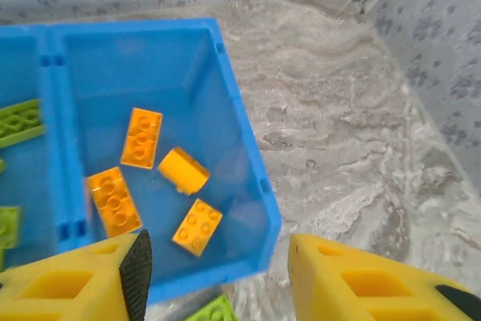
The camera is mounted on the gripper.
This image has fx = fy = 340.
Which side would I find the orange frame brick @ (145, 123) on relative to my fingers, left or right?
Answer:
left
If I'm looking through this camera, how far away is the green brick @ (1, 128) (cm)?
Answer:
32
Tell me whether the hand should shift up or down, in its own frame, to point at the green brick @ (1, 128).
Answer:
down
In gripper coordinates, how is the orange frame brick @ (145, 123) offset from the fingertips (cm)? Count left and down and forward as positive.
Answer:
8, 8, 26
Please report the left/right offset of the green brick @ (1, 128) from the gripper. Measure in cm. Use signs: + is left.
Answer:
21
